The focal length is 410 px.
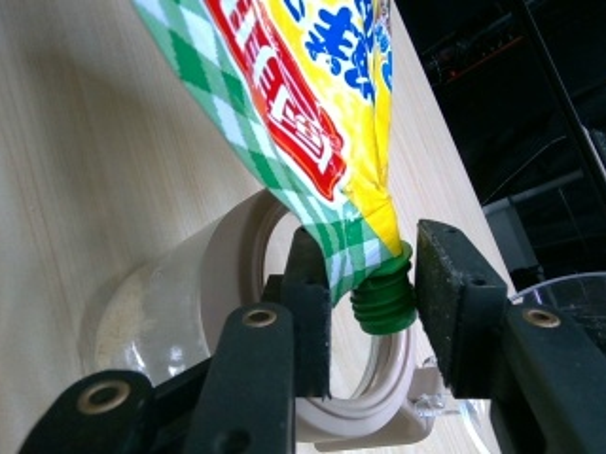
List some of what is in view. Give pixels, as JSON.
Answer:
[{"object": "open clear jar", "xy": [213, 275]}]

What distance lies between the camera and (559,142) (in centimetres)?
157.0

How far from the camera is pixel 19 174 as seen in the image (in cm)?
16.6

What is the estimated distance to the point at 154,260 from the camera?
0.19 m

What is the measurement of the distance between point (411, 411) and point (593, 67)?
66.67 inches

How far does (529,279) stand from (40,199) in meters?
1.24

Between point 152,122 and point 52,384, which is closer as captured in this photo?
point 52,384

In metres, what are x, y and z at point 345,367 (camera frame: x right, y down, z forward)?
(0.026, 0.086, 0.250)

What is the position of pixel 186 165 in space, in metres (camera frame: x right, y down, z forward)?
(-0.061, -0.032, 0.222)

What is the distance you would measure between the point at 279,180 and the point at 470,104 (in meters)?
1.96

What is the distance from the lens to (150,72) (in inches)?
9.01

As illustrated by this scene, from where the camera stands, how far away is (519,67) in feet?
5.48

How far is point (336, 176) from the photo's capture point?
0.251 feet

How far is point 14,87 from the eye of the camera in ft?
0.58

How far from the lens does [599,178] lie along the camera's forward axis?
0.99 meters

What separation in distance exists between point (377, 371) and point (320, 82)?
0.10 metres

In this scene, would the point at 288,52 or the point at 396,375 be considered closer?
the point at 288,52

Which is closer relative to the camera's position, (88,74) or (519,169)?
(88,74)
